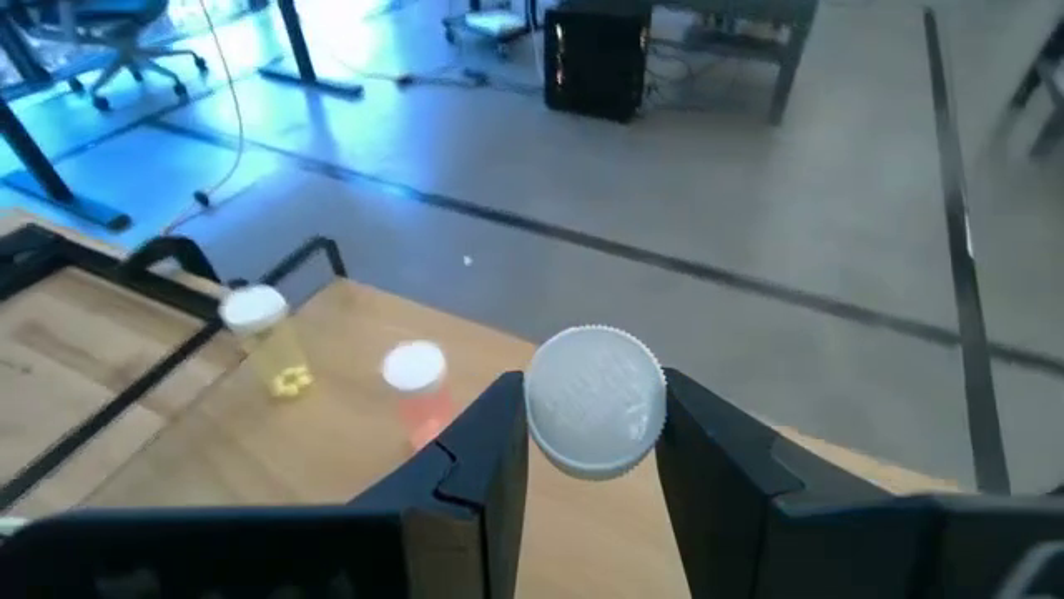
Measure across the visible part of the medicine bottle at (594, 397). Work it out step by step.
Actual size ≈ 2.8 cm
Edges: (594, 325), (594, 480)
Size in pixels = 480 - 325 = 155 px
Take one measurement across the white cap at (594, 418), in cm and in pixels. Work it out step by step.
Actual size ≈ 2.8 cm
Edges: (594, 325), (594, 480)
Size in pixels = 480 - 325 = 155 px
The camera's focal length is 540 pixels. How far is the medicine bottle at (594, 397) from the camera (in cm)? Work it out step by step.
Distance from the camera = focal length * actual size / size in pixels = 540 * 2.8 / 155 = 9.8 cm
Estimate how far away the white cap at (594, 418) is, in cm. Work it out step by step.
Distance from the camera = focal length * actual size / size in pixels = 540 * 2.8 / 155 = 9.8 cm
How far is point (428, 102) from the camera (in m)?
2.890
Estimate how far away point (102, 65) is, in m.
2.862
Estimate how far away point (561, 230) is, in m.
2.065
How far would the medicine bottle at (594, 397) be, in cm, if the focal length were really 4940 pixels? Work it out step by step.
Distance from the camera = focal length * actual size / size in pixels = 4940 * 2.8 / 155 = 89.2 cm
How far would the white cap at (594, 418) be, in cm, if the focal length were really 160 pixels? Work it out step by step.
Distance from the camera = focal length * actual size / size in pixels = 160 * 2.8 / 155 = 2.9 cm
